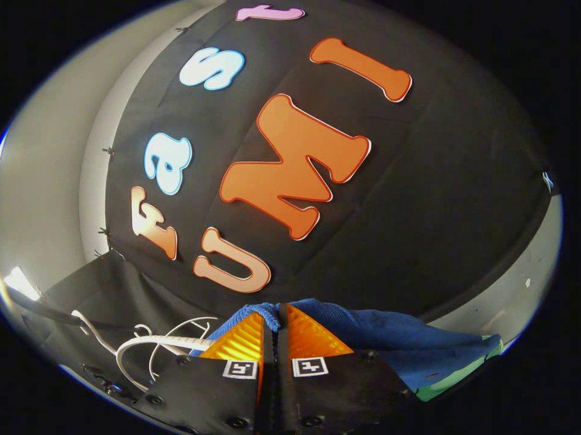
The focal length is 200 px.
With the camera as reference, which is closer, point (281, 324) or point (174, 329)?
point (281, 324)

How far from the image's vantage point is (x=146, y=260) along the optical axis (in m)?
0.728

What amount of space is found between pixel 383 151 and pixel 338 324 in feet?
1.675

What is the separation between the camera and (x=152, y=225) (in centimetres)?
66.7

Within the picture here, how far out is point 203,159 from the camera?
56.5 cm

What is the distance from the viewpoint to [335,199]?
543 mm

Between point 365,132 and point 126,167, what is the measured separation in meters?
0.968

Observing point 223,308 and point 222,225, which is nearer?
point 222,225

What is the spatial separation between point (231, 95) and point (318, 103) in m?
0.272

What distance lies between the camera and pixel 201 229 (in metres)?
0.641

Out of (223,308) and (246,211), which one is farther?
(223,308)

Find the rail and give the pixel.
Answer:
(45,308)

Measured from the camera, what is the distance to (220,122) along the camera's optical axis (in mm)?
517

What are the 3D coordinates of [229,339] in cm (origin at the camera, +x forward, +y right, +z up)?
(8.5, -3.2, -7.8)

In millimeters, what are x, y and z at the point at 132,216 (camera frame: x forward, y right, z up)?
(670, -712, 10)

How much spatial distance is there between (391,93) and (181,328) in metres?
1.400

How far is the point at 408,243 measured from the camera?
22.12 inches

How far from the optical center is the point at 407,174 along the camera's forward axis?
486 millimetres

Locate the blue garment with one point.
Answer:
[396,338]
